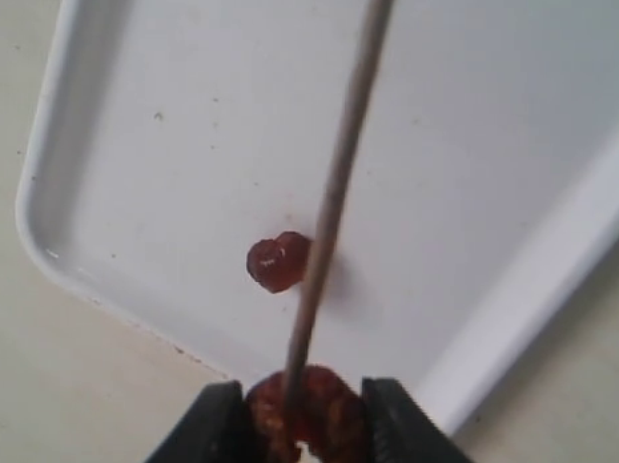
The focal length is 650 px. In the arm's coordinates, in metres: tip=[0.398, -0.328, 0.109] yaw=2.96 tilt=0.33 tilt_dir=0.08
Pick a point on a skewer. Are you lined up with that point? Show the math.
Skewer: at (344, 165)
Where the gripper would land: (301, 429)
Offset right in the picture ~ -0.022 m, ignoring height (the point only appears right of the landing spot because of the viewpoint)
Offset up in the picture ~ 0.013 m
Picture right, in the arm's axes = (cos(yaw), sin(yaw)) = (cos(2.96), sin(2.96)) = (-0.984, 0.181)
Picture up, in the arm's axes = (-sin(yaw), cos(yaw)) = (-0.181, -0.984)
Move = offset right * picture right + offset up * picture up = -0.022 * (-0.984, 0.181) + 0.013 * (-0.181, -0.984) = (0.019, -0.017) m
Target = tip + move = (0.398, -0.328) + (0.019, -0.017) = (0.417, -0.345) m
Length of the move = sqrt(0.019**2 + (-0.017)**2) = 0.025 m
Lined up (within 0.02 m)? 0.025 >= 0.02, so no
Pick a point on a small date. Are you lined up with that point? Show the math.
Small date: at (277, 262)
Where the gripper would land: (301, 429)
Offset right in the picture ~ -0.041 m
Offset up in the picture ~ -0.020 m, ignoring height (the point only appears above the landing spot because of the viewpoint)
Picture right, in the arm's axes = (cos(yaw), sin(yaw)) = (cos(2.96), sin(2.96)) = (-0.984, 0.181)
Picture up, in the arm's axes = (-sin(yaw), cos(yaw)) = (-0.181, -0.984)
Move = offset right * picture right + offset up * picture up = -0.041 * (-0.984, 0.181) + (-0.020) * (-0.181, -0.984) = (0.044, 0.012) m
Target = tip + move = (0.398, -0.328) + (0.044, 0.012) = (0.442, -0.316) m
Length of the move = sqrt(0.044**2 + 0.012**2) = 0.046 m
Lined up (within 0.02 m)? 0.046 >= 0.02, so no
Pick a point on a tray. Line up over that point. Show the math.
Tray: at (494, 125)
Where the gripper would land: (301, 429)
Offset right in the picture ~ 0.024 m
Offset up in the picture ~ 0.029 m
Picture right, in the arm's axes = (cos(yaw), sin(yaw)) = (cos(2.96), sin(2.96)) = (-0.984, 0.181)
Picture up, in the arm's axes = (-sin(yaw), cos(yaw)) = (-0.181, -0.984)
Move = offset right * picture right + offset up * picture up = 0.024 * (-0.984, 0.181) + 0.029 * (-0.181, -0.984) = (-0.029, -0.024) m
Target = tip + move = (0.398, -0.328) + (-0.029, -0.024) = (0.369, -0.352) m
Length of the move = sqrt((-0.029)**2 + (-0.024)**2) = 0.038 m
Lined up already (within 0.02 m)? 0.038 >= 0.02, so no
